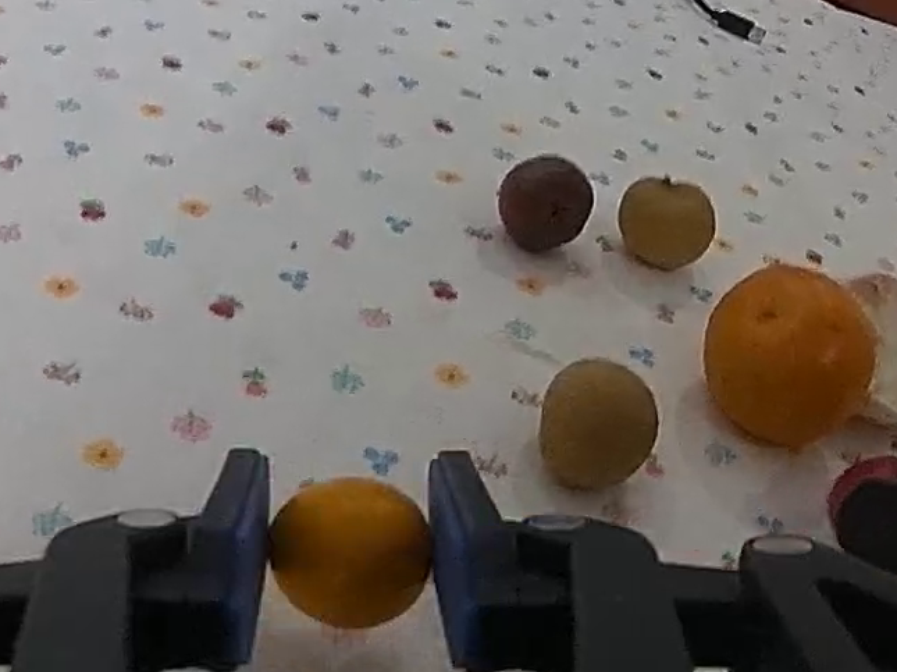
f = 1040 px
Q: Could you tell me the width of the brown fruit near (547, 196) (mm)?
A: 26 mm or so.
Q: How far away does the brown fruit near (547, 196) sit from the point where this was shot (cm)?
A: The depth is 27.4 cm.
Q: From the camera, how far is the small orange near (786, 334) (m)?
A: 0.222 m.
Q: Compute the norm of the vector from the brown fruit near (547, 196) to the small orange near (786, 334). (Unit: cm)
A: approx 7.8 cm
